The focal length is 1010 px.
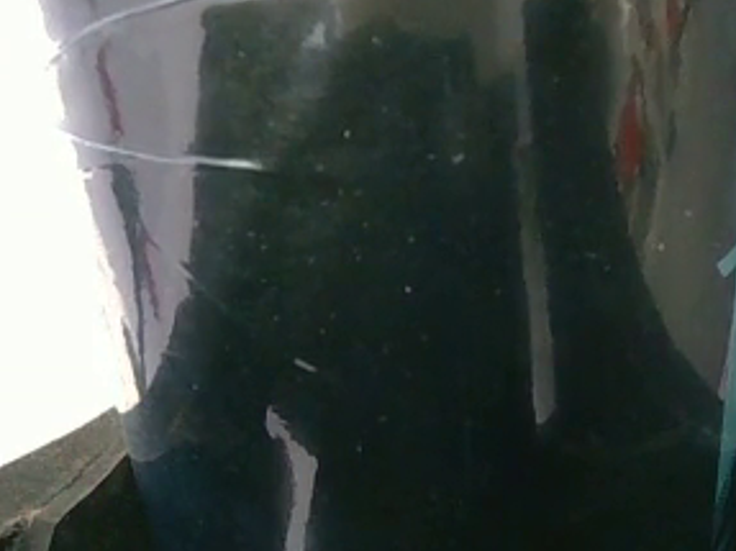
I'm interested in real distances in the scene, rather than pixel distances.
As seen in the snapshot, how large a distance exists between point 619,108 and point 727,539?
51mm

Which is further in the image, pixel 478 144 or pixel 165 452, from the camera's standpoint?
pixel 165 452

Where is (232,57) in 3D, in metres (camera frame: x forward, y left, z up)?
(0.073, 0.009, 0.015)

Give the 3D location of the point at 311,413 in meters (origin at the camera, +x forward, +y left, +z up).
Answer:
(0.084, 0.004, -0.011)

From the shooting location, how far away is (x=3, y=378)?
1.153 ft

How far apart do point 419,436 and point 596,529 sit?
0.019 meters

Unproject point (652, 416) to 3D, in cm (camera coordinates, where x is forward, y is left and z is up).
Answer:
(8.5, -2.5, -1.2)

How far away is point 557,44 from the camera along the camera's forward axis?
0.070 metres

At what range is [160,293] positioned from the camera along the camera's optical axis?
0.086 m

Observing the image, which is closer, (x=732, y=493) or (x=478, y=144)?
(x=478, y=144)

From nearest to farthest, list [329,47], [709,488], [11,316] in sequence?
[329,47]
[709,488]
[11,316]

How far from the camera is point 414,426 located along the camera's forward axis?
82 millimetres

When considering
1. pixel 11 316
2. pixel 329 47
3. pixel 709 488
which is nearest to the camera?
pixel 329 47

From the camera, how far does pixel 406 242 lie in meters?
0.076

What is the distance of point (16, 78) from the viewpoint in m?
0.361

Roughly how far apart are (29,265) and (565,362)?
0.983 ft

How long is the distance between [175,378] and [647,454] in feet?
0.137

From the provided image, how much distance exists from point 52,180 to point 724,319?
0.300 meters

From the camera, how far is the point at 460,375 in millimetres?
80

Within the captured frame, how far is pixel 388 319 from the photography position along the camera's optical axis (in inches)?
3.09

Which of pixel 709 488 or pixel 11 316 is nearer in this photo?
pixel 709 488

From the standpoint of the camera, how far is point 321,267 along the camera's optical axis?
0.078 m
